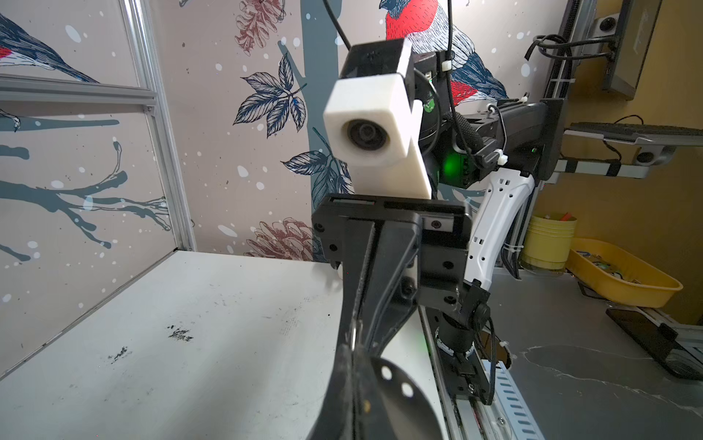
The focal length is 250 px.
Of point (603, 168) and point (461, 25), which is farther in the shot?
point (603, 168)

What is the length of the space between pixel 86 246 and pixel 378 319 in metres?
0.741

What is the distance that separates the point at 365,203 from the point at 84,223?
70.8cm

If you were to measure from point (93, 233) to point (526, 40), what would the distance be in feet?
3.502

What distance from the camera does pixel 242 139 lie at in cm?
68.7

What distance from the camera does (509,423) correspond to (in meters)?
0.370

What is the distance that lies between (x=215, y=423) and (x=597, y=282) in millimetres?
891

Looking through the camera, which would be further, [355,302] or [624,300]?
[624,300]

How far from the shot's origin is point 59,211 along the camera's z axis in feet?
1.637

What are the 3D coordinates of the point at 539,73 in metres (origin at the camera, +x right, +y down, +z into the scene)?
(0.447, -0.309, 0.580)

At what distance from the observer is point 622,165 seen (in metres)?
0.597

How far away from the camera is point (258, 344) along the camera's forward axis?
0.476 metres

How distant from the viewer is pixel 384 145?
0.116 metres

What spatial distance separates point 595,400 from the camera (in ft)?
1.326

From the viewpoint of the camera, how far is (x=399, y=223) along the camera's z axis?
0.144m

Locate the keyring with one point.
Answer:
[392,411]

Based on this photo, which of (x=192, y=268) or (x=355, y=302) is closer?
(x=355, y=302)

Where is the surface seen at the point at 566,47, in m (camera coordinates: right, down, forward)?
(0.437, -0.314, 0.496)
